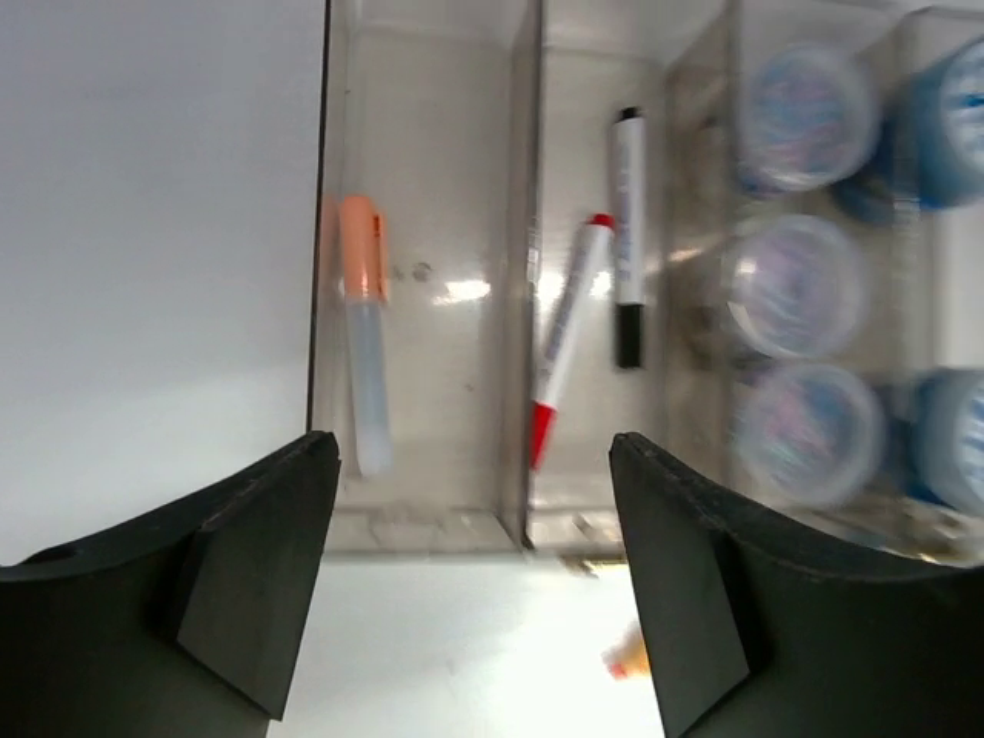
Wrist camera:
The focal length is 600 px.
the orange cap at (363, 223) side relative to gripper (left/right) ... left
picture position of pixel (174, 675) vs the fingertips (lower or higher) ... lower
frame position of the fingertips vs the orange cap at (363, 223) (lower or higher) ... lower
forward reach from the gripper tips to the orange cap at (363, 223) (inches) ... 5.2
